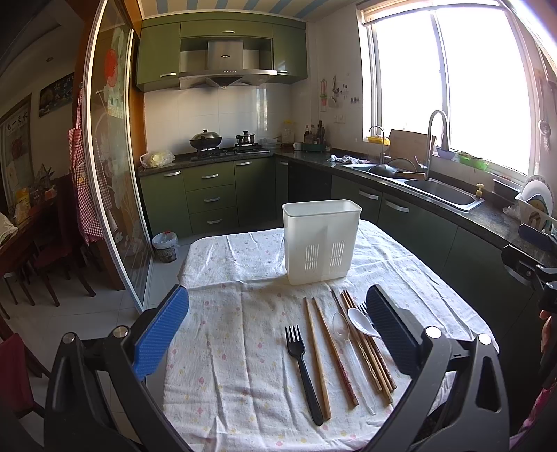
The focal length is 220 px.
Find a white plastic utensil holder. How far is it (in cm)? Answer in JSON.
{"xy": [322, 242], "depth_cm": 38.9}
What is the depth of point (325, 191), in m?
1.33
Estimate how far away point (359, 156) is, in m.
1.64
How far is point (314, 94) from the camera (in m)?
1.96
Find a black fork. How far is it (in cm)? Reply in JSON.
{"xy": [303, 369], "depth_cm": 25.5}
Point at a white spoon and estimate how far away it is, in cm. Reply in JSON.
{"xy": [362, 322], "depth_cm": 31.3}
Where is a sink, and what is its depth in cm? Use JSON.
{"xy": [446, 193], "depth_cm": 89.4}
